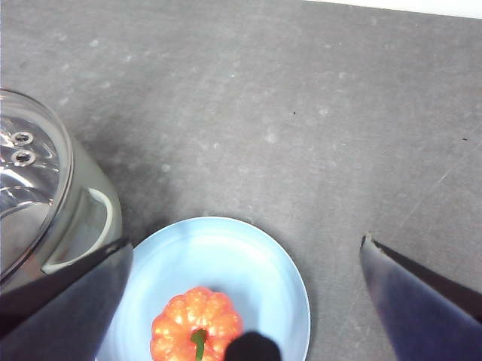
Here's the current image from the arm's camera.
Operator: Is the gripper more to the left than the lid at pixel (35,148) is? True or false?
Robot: false
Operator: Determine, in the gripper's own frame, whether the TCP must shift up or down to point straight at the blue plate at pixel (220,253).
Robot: down
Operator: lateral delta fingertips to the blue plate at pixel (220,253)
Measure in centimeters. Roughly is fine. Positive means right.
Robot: -3
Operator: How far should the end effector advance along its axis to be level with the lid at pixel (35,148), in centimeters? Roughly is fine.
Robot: 20
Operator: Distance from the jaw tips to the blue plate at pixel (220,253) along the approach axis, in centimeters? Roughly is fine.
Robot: 20
